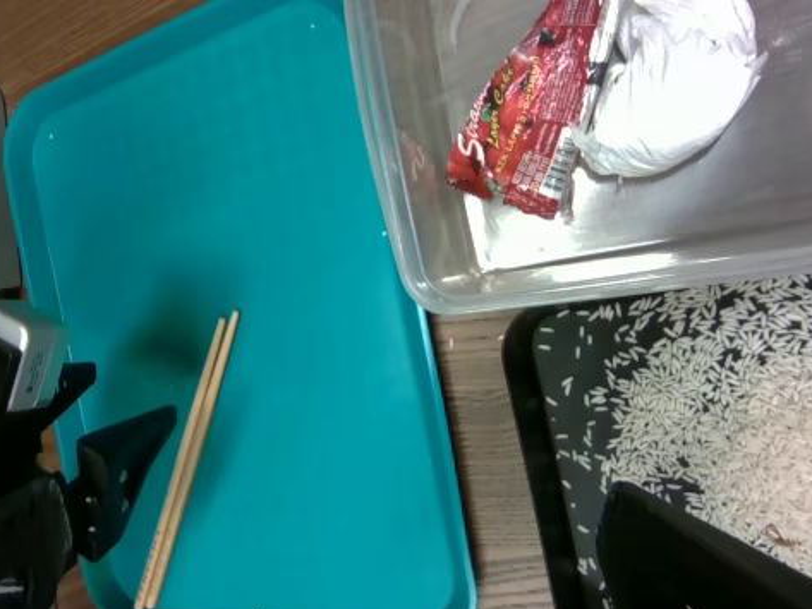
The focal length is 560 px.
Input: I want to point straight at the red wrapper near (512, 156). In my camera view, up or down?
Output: up
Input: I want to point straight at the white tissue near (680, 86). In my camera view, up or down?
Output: up
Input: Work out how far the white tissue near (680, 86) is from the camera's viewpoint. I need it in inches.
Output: 8.8 inches
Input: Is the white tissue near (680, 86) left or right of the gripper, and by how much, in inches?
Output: right by 5.5 inches
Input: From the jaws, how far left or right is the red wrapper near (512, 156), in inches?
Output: right by 3.5 inches
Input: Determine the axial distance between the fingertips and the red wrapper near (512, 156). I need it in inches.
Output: 8.1 inches
